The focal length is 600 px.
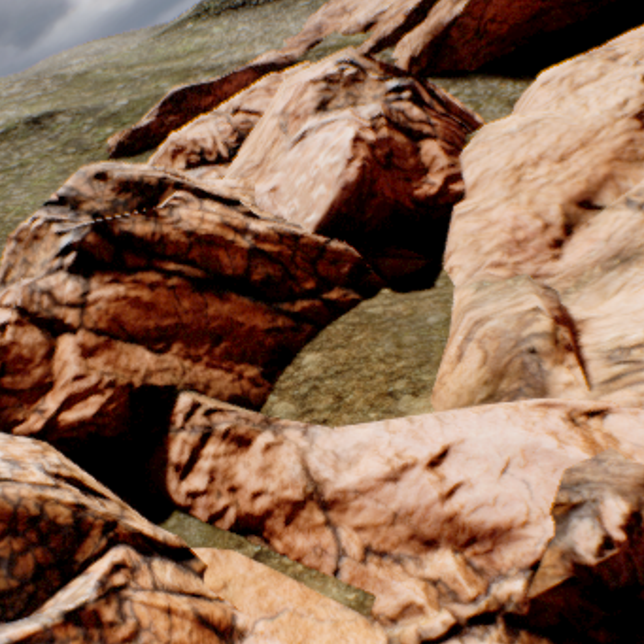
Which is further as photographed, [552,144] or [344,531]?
[552,144]

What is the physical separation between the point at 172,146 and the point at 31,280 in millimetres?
18206

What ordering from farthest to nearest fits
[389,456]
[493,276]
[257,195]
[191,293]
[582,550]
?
1. [257,195]
2. [493,276]
3. [191,293]
4. [389,456]
5. [582,550]

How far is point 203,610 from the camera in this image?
12.6 m

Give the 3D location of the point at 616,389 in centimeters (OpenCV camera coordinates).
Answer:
(679, 170, 1533)

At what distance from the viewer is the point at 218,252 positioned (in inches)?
876

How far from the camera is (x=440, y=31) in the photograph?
4355cm

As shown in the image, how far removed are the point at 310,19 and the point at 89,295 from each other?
174 ft

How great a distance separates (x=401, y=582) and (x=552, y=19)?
41250mm

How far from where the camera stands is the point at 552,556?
488 inches

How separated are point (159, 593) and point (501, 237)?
17.7 m

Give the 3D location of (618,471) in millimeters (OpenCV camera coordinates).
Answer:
(5841, 3074, 12926)

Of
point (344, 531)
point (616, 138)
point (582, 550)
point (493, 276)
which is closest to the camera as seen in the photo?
point (582, 550)

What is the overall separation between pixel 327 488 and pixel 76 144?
4376 cm

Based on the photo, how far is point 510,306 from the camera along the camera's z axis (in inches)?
732

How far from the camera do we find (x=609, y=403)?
14833mm

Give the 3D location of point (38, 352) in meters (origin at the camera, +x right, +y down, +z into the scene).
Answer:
(-9.33, 1.00, 18.70)

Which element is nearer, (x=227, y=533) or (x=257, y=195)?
(x=227, y=533)

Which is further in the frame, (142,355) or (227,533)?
(142,355)

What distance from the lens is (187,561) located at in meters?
14.3

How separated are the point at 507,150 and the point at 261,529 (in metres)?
19.7

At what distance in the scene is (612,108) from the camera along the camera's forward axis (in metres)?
27.5

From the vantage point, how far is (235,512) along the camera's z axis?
16.1 meters
